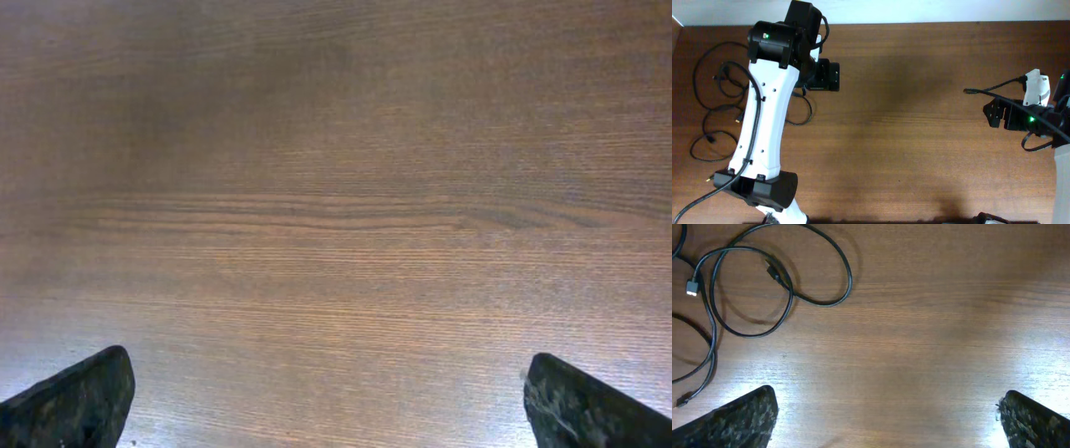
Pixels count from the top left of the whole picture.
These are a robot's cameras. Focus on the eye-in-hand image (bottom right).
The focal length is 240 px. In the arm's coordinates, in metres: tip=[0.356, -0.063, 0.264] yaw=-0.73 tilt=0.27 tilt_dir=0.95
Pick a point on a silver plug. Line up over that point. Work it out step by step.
Silver plug: pixel (692, 286)
Going straight down, the gripper lands at: (898, 305)
Gap right in the picture ≈ -0.318 m
Gap up in the picture ≈ 0.025 m
Picture right, in the arm's axes = (cos(yaw), sin(yaw)) = (cos(-0.73), sin(-0.73)) = (0.745, -0.667)
Picture up, in the arm's axes = (-sin(yaw), cos(yaw)) = (0.667, 0.745)
Move = gap right · picture right + gap up · picture up = -0.318 · (0.745, -0.667) + 0.025 · (0.667, 0.745) = (-0.220, 0.231) m
New position = tip + move = (0.356, -0.063) + (-0.220, 0.231) = (0.136, 0.168) m
Distance to move = √((-0.220)² + 0.231²) = 0.319 m
Lined up before moving (within 0.02 m)? 0.319 ≥ 0.02, so no
